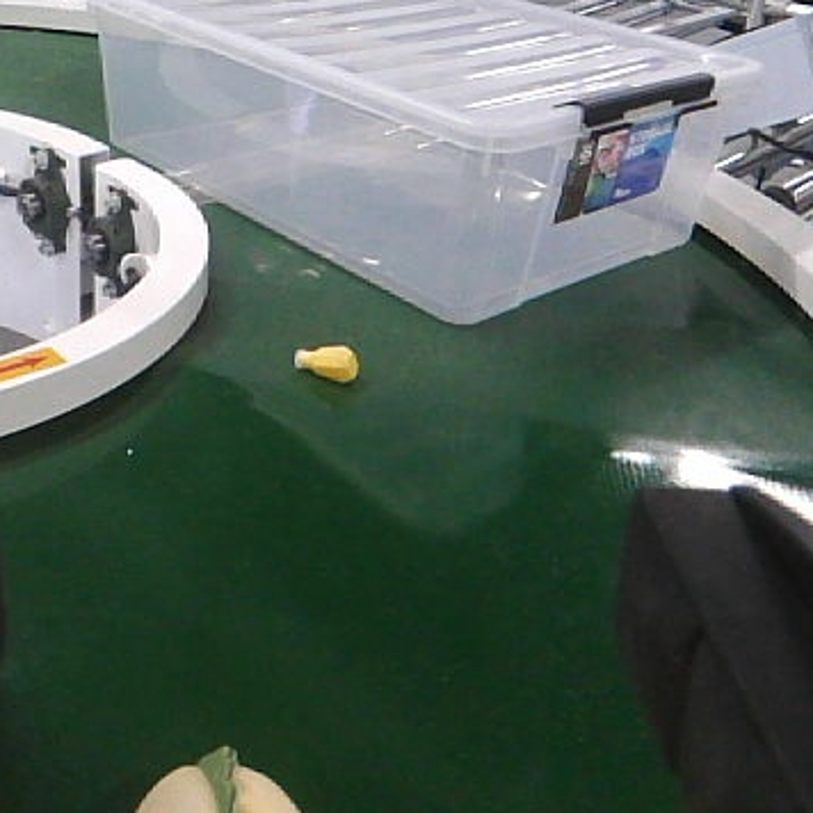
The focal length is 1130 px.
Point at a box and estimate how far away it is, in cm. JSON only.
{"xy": [416, 124], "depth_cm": 83.2}
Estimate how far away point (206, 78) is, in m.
1.054
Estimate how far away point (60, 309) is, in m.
1.165
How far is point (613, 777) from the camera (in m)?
0.483
